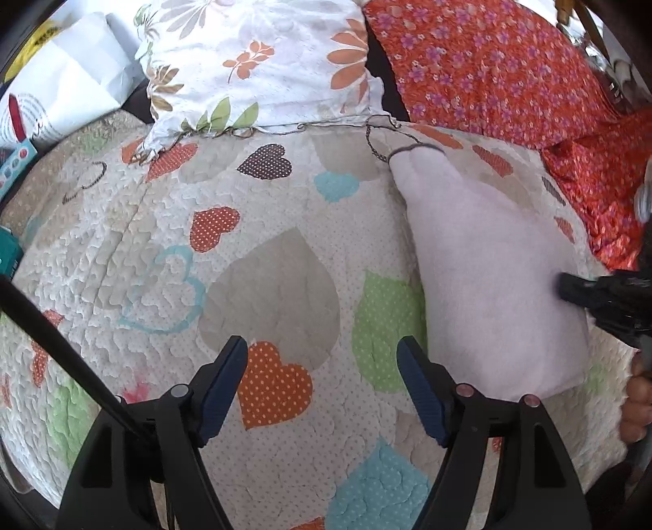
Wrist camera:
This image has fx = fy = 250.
The heart-patterned quilt @ column 269, row 285 or the pale pink folded cloth @ column 489, row 277: which one is farther away from the camera? It's the heart-patterned quilt.
The spot at pixel column 307, row 473 — depth? Maybe 4.7 in.
In terms of distance from the camera, does the spot at pixel column 267, row 201 exceed the spot at pixel column 387, row 141? No
6.2 in: is the white floral pillow @ column 261, row 69 farther than that from the camera? Yes
